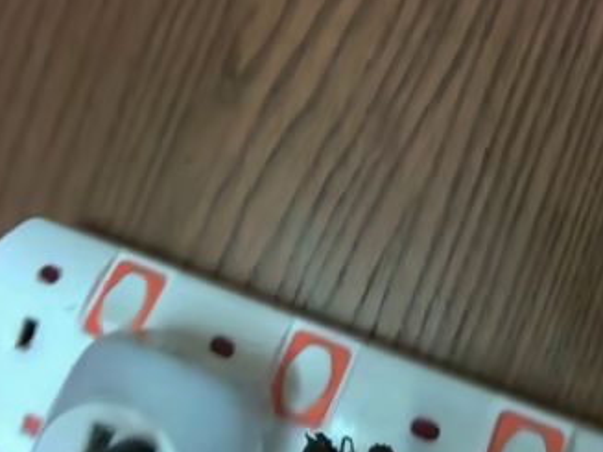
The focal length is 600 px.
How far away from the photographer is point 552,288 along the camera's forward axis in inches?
6.07

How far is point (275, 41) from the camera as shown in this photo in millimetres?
188

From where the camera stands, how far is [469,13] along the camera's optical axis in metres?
0.171

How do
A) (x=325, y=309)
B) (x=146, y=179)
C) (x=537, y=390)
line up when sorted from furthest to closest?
(x=146, y=179) > (x=325, y=309) > (x=537, y=390)

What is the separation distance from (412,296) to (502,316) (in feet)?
0.083

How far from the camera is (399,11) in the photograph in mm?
177

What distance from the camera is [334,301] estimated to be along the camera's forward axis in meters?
0.172

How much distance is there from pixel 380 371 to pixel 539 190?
0.066 meters

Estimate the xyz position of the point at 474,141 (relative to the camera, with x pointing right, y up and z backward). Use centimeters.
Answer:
(4.9, 2.4, -16.5)

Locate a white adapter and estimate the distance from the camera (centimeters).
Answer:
[157,425], 12.0 centimeters

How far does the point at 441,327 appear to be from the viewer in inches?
6.36

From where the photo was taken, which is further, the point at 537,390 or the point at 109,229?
the point at 109,229

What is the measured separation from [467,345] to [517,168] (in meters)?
0.051

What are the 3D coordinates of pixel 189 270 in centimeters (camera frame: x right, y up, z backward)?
(-3.4, -1.4, -18.6)

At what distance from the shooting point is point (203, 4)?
0.197 m

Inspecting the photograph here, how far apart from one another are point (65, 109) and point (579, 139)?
16.2cm

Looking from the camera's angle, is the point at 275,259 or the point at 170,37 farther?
the point at 170,37

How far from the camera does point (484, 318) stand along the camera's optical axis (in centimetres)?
15.8
